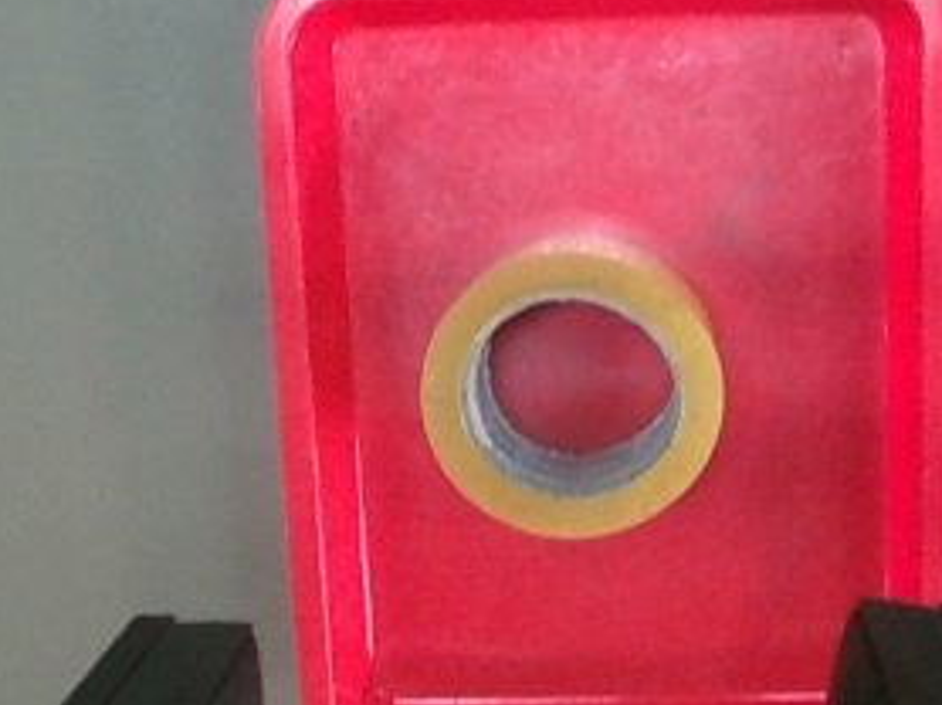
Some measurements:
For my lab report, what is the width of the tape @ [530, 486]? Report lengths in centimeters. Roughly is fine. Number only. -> 11
